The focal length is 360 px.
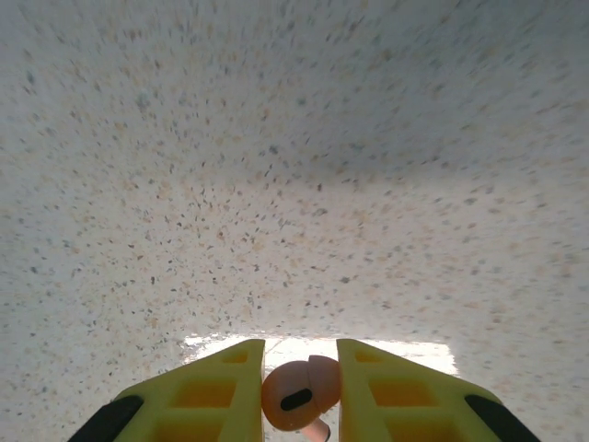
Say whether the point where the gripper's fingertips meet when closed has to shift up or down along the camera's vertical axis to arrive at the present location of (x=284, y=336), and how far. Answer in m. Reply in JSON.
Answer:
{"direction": "down", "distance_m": 0.025}

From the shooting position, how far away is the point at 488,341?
0.177m

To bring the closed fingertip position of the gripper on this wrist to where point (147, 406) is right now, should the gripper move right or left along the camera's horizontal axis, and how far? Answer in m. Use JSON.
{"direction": "left", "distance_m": 0.027}

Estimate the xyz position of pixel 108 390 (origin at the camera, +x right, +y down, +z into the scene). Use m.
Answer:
(-0.111, 0.098, 0.210)

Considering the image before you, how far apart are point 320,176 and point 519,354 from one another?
13.2cm

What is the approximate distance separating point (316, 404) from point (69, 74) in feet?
0.659

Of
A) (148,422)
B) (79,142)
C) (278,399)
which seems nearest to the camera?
(148,422)

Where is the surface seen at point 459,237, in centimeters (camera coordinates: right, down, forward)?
(7.9, 0.6, 17.2)

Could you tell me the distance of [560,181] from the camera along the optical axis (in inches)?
6.43

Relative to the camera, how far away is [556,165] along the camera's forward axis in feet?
0.533

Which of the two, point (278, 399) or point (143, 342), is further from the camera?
point (143, 342)

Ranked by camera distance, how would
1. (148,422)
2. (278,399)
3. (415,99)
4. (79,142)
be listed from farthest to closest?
(79,142) → (415,99) → (278,399) → (148,422)

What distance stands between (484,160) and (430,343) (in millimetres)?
93

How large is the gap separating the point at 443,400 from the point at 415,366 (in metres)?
0.012

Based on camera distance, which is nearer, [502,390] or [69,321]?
[502,390]

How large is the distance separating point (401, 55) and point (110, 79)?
145 millimetres

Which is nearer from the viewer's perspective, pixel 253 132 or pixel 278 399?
pixel 278 399

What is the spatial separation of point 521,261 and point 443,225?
41mm

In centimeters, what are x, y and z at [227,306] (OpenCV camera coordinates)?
(-3.6, 4.4, 19.3)

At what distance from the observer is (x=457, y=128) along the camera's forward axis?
0.544 ft

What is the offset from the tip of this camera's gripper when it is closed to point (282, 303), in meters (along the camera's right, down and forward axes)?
(-0.008, 0.007, 0.096)

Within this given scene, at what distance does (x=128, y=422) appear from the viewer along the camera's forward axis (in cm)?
5.7

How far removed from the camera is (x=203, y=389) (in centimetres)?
7.1

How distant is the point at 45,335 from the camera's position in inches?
8.29

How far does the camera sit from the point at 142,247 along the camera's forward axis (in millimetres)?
195

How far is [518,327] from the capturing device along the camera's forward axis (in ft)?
0.573

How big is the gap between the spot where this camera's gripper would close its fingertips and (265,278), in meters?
0.097
